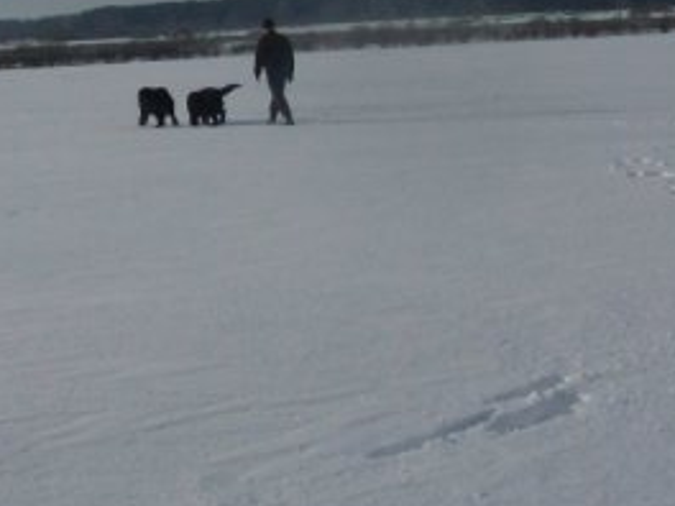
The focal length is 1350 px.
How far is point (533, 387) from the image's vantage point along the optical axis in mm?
6448

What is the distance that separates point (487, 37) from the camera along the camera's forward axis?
57.5m

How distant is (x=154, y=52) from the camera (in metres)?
57.8

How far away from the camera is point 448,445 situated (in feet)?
18.5

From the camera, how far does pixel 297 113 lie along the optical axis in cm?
2370
